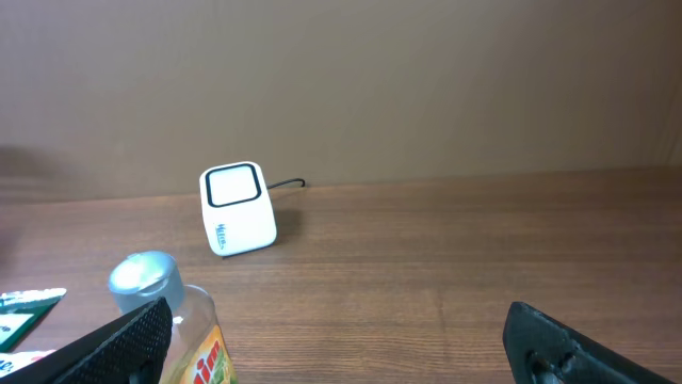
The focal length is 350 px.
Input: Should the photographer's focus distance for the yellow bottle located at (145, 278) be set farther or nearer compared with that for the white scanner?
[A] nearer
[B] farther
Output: A
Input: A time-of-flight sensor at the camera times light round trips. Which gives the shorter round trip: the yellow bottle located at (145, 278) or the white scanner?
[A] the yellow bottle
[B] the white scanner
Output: A
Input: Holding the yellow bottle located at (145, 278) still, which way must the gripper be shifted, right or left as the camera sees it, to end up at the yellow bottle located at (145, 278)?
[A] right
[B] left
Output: B
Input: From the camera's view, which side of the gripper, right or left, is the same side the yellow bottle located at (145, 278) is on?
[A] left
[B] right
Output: A
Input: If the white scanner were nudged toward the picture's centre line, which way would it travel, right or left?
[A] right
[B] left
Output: A
